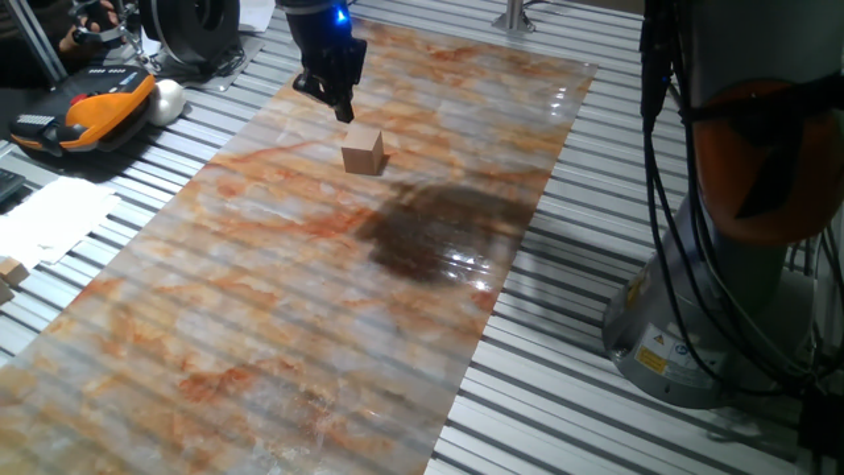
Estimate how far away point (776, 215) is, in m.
0.49
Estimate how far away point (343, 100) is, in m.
0.81
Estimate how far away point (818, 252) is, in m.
0.50
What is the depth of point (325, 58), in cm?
75.0
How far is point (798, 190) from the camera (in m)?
0.47
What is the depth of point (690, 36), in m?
0.49
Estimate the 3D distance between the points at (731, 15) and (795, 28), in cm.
4.5
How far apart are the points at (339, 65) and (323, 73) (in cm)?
3.0
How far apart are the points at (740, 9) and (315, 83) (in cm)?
47.5
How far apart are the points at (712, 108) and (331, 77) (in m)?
0.46
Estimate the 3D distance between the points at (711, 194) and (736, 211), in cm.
2.5
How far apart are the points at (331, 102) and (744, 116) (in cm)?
48.9
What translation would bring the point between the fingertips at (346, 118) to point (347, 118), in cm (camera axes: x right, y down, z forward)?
0.4, 0.3, -1.6
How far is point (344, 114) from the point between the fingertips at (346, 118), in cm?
2.1
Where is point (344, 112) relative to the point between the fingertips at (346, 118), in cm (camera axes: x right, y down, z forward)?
0.1, -0.3, -2.3
